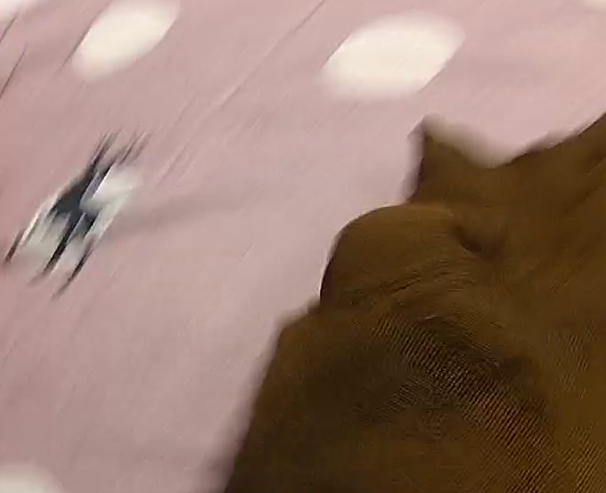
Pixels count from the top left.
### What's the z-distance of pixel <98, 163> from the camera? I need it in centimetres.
43.0 cm

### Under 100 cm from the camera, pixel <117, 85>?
Yes

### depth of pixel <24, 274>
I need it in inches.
15.2 in

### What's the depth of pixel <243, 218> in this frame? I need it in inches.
14.0 in

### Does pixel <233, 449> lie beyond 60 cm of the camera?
No

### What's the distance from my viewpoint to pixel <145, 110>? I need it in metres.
0.449 m

